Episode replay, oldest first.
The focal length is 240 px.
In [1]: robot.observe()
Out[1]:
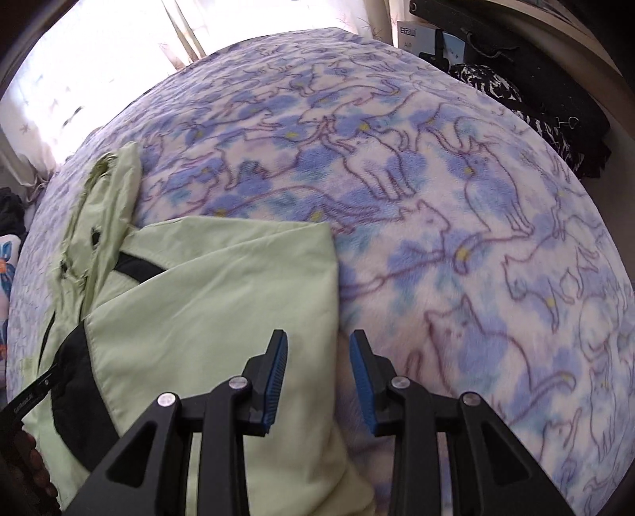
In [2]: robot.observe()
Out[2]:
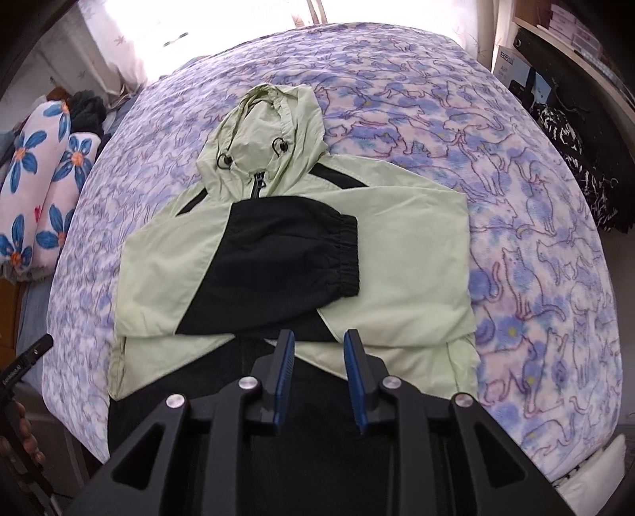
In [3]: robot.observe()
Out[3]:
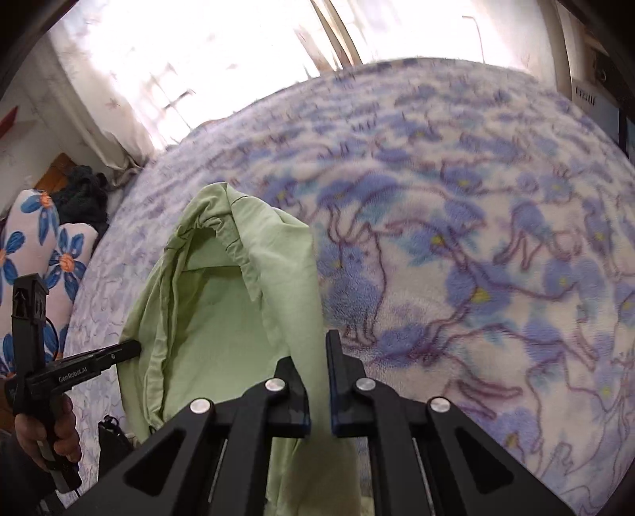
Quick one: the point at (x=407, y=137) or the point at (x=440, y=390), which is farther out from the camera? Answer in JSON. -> {"estimate": "point at (x=407, y=137)"}
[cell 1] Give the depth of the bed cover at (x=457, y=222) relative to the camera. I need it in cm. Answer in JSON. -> {"estimate_cm": 17.0}
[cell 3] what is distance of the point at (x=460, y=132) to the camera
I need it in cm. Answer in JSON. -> {"estimate_cm": 24.5}
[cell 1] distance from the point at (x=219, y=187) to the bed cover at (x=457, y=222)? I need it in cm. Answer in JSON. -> {"estimate_cm": 22.9}
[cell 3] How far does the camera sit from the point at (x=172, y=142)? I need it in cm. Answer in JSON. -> {"estimate_cm": 88.6}
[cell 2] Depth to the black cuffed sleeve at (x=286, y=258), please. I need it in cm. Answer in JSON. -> {"estimate_cm": 30.2}
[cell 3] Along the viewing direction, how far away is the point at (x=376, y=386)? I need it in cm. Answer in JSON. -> {"estimate_cm": 7.9}
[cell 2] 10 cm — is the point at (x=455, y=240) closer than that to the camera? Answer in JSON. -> {"estimate": false}
